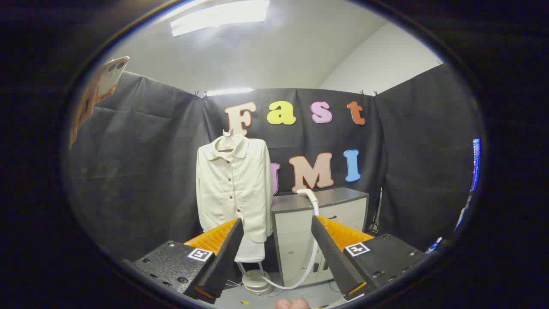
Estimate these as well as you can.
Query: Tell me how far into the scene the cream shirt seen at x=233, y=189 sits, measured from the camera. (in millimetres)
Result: 661 millimetres
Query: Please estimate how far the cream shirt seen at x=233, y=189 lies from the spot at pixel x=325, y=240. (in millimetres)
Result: 625 millimetres
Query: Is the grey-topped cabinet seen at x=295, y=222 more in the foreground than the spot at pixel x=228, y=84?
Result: yep
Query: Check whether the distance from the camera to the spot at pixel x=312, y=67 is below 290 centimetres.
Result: yep
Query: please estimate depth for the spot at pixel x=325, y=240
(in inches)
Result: 3.9 inches
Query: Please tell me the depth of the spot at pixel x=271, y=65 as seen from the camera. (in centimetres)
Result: 178.5 centimetres
